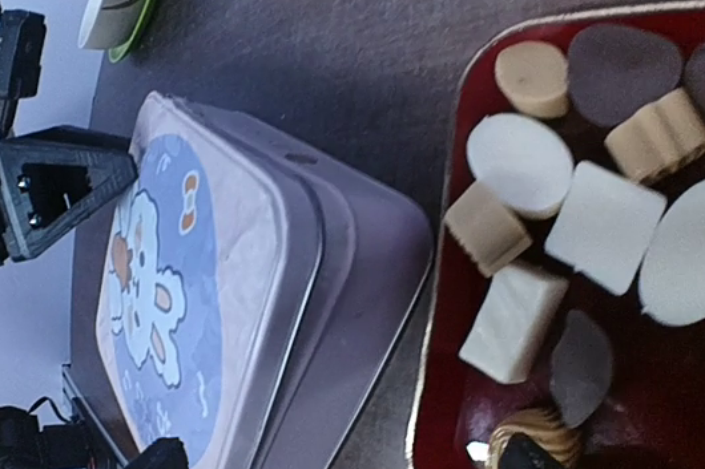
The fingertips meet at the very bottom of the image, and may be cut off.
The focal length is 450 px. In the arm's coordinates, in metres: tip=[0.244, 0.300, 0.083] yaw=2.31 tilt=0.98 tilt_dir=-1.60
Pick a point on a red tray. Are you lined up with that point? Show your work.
Red tray: at (671, 432)
Spot straight below the gripper: (490, 408)
Error right in the image: about 0.060 m
Error up in the image: about -0.006 m
Image right, in the arm's axes = (cos(yaw), sin(yaw)) = (cos(2.31), sin(2.31)) = (-0.674, 0.739)
Image up, in the arm's axes = (-sin(yaw), cos(yaw)) = (-0.739, -0.674)
Move = error right * image right + error up * image up = 0.060 * (-0.674, 0.739) + (-0.006) * (-0.739, -0.674) = (-0.036, 0.048) m
Goal = tip + move = (0.244, 0.300) + (-0.036, 0.048) = (0.208, 0.348) m
Length of the move = sqrt((-0.036)^2 + 0.048^2) = 0.060 m
Lined up (within 0.02 m)? 0.060 >= 0.02, so no
